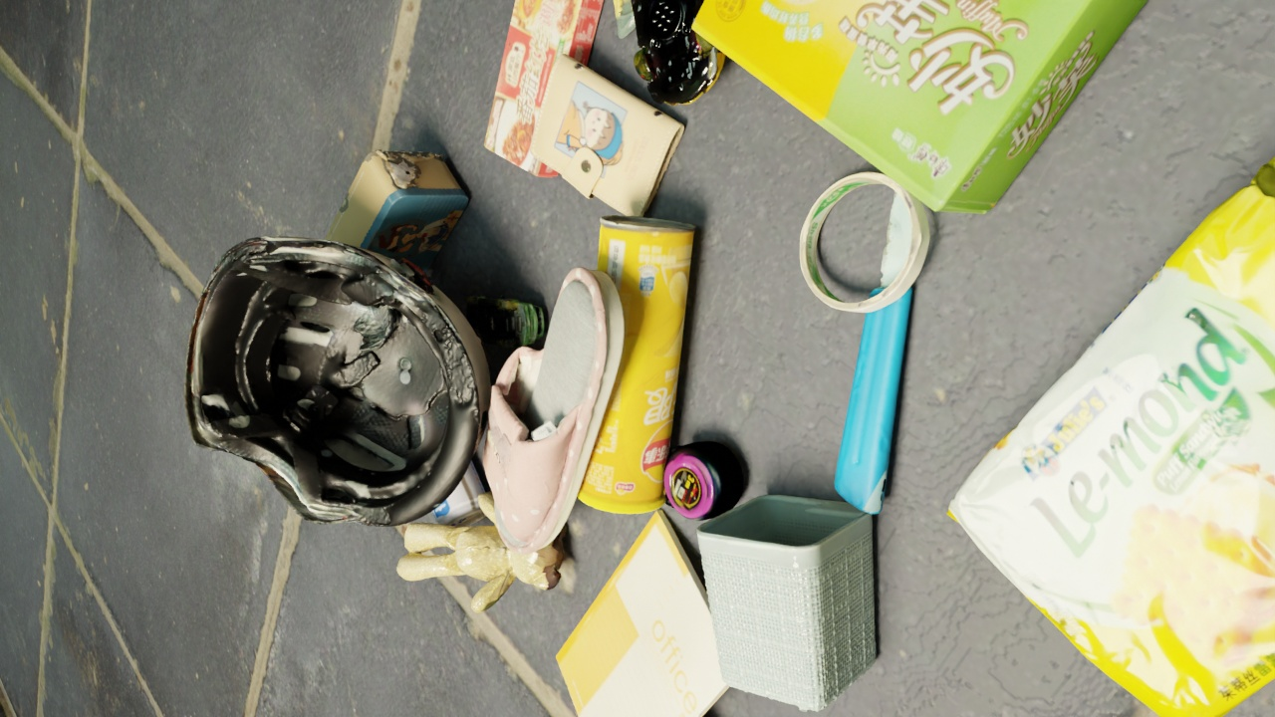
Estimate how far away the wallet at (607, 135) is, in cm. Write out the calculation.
Opposite edges: (542, 102), (665, 171)
True size across the line of sight ≈ 10.7 cm
Size in pixels = √((665 - 542)² + (171 - 102)²) = 141 px
Focal length ≈ 910 px
Distance = focal length · true size / size in pixels = 910 · 10.7 / 141 = 69.1 cm
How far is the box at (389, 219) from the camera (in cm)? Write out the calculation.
Opposite edges: (429, 153), (380, 253)
True size across the line of sight ≈ 10.6 cm
Size in pixels = √((429 - 380)² + (253 - 153)²) = 111 px
Distance = focal length · true size / size in pixels = 910 · 10.6 / 111 = 86.9 cm
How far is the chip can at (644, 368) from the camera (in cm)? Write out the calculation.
Opposite edges: (650, 219), (625, 515)
True size across the line of sight ≈ 22.0 cm
Size in pixels = √((650 - 625)² + (515 - 219)²) = 297 px
Distance = focal length · true size / size in pixels = 910 · 22.0 / 297 = 67.4 cm
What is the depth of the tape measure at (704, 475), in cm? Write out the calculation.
Opposite edges: (663, 480), (745, 480)
True size across the line of sight ≈ 6.0 cm
Size in pixels = 745 - 663 = 82 px
Distance = focal length · true size / size in pixels = 910 · 6.0 / 82 = 66.6 cm
